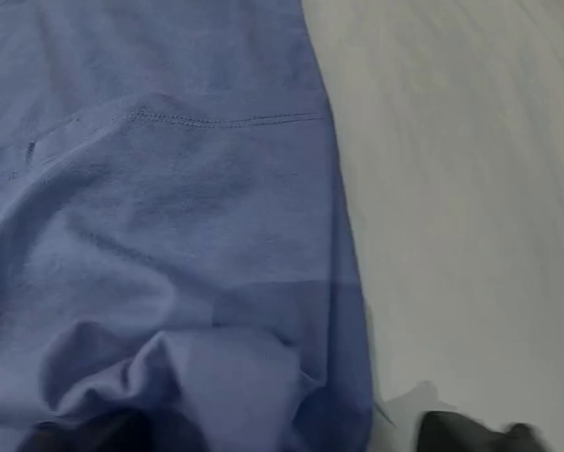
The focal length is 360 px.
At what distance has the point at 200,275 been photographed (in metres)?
0.139

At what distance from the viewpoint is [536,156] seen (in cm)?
17.1

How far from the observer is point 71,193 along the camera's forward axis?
0.153 metres

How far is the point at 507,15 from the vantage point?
250mm

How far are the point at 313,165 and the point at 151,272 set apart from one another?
0.081 meters

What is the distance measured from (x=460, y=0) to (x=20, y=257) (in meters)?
0.358

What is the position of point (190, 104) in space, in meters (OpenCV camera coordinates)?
(-0.044, -0.059, 0.165)

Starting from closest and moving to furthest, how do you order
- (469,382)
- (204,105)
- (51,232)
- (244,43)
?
1. (469,382)
2. (51,232)
3. (204,105)
4. (244,43)

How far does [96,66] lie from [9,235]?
0.360 feet

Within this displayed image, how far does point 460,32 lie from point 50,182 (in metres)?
0.275

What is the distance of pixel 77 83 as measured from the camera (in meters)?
0.179

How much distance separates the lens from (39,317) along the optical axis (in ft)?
0.426

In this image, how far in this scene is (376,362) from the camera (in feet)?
0.398

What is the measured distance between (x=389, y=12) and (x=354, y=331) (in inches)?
8.64

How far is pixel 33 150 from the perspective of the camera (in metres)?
0.155

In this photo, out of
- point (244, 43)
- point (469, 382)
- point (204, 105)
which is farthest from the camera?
point (244, 43)

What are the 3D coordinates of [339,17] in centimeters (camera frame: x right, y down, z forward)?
(3.8, -13.8, 21.5)

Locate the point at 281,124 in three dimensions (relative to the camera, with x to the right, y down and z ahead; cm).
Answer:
(0.0, -4.7, 16.4)

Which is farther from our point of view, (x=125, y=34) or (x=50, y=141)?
(x=125, y=34)

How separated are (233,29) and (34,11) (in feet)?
0.613

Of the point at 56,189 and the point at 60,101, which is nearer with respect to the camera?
the point at 56,189

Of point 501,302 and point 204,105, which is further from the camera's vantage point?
point 204,105

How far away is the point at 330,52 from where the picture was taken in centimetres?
19.5
